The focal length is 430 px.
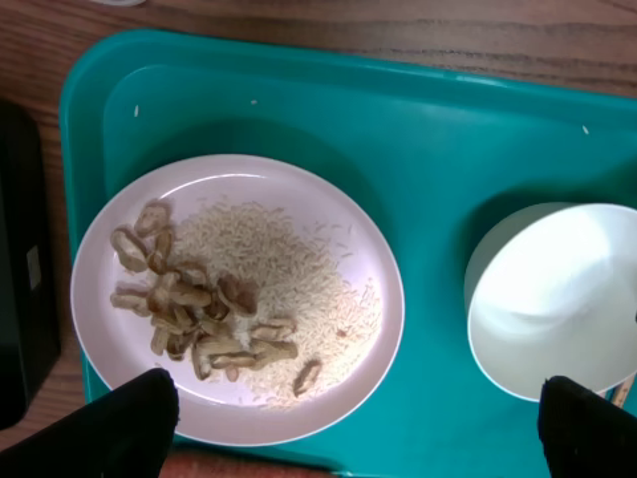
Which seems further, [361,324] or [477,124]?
[361,324]

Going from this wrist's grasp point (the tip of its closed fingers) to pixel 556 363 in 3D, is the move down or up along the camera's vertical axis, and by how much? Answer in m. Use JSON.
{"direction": "down", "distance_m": 0.044}

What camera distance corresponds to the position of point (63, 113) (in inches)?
8.72

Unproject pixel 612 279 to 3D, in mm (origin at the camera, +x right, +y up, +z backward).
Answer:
(178, -24, -244)

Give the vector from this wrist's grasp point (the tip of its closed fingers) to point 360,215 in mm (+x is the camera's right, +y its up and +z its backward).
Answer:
(15, 47, -139)

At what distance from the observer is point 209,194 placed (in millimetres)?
245

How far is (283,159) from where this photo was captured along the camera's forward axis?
0.798 ft

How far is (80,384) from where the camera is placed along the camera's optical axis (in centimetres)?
29.8

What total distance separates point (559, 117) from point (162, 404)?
9.36 inches

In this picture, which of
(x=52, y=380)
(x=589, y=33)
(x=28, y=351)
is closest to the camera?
(x=589, y=33)

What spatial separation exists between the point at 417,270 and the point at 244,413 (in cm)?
14.9

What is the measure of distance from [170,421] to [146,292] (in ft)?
0.586

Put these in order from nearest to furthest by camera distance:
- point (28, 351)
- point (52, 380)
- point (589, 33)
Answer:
point (589, 33)
point (28, 351)
point (52, 380)

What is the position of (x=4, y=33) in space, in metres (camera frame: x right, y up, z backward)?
(-0.155, 0.102, -0.228)

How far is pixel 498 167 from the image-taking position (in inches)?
9.48

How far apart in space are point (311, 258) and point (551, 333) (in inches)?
6.43

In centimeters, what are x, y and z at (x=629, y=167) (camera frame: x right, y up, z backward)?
(18.5, 4.2, -23.8)

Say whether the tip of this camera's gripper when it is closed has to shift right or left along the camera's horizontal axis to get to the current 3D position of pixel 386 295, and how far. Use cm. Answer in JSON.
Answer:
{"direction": "right", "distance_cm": 3.3}

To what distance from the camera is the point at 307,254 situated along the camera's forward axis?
9.97 inches

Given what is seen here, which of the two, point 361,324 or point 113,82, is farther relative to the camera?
point 361,324

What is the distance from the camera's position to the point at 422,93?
0.740 feet

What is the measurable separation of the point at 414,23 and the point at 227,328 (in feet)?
0.646

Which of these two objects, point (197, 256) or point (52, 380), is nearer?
point (197, 256)

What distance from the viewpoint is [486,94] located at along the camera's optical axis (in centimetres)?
22.1

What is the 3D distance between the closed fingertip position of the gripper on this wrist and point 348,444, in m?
0.245

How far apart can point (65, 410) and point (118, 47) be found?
23.9 cm

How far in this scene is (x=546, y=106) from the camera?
8.77 inches
